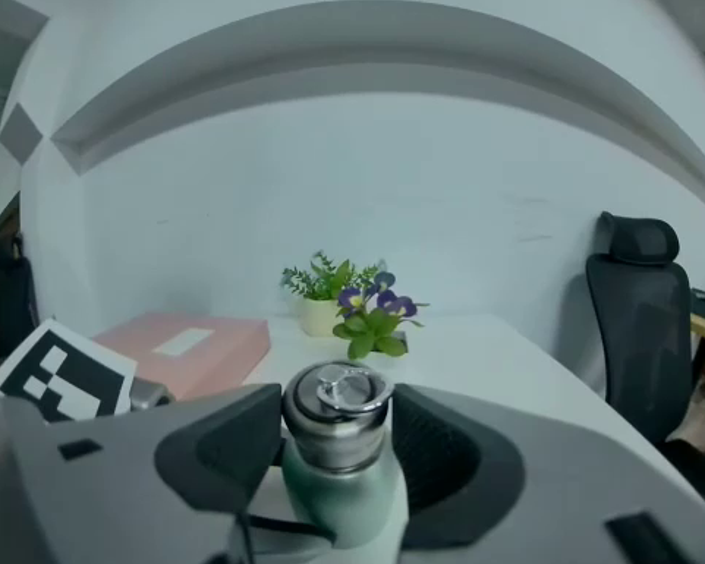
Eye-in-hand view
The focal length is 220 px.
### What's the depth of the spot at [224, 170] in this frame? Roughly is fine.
It's roughly 48 cm from the lens.

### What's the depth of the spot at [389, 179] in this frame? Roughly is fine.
It's roughly 49 cm from the lens.

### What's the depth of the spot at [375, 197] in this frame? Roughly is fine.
It's roughly 50 cm from the lens.

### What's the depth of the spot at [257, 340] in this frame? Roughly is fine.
It's roughly 35 cm from the lens.

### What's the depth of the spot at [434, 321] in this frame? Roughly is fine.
It's roughly 51 cm from the lens.

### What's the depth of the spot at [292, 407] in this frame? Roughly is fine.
It's roughly 8 cm from the lens.

